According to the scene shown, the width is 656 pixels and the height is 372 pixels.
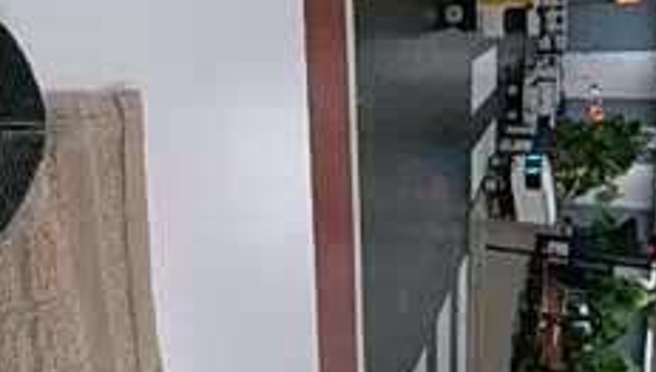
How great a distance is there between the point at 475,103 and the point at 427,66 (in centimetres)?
235.7

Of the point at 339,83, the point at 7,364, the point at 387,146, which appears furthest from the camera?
the point at 387,146

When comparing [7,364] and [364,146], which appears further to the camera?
[364,146]

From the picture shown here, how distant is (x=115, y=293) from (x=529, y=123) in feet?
30.760

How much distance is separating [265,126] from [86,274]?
16.8 cm

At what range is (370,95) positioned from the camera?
3325 millimetres

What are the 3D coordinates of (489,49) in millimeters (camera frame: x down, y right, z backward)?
(-1623, 1886, -7430)

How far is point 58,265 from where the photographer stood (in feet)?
0.700

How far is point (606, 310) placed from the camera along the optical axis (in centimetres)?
1267.8

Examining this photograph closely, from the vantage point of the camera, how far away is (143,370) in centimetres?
26.2

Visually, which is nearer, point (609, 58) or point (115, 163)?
point (115, 163)

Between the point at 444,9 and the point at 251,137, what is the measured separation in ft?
16.116

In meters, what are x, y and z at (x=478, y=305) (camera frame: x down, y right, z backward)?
(1.292, 1.619, -7.168)

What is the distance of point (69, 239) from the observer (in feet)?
0.715

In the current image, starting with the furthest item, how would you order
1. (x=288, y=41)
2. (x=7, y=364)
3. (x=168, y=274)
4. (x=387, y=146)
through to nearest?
(x=387, y=146) → (x=288, y=41) → (x=168, y=274) → (x=7, y=364)

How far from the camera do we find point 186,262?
0.304m

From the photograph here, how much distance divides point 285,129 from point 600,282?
13.921 m

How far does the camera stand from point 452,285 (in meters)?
5.862

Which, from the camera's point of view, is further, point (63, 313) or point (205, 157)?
point (205, 157)

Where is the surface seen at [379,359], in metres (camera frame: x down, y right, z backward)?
(1.001, 0.280, -3.755)

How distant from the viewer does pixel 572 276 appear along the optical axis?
13.335 m

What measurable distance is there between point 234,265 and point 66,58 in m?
0.165

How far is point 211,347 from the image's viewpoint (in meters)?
0.334
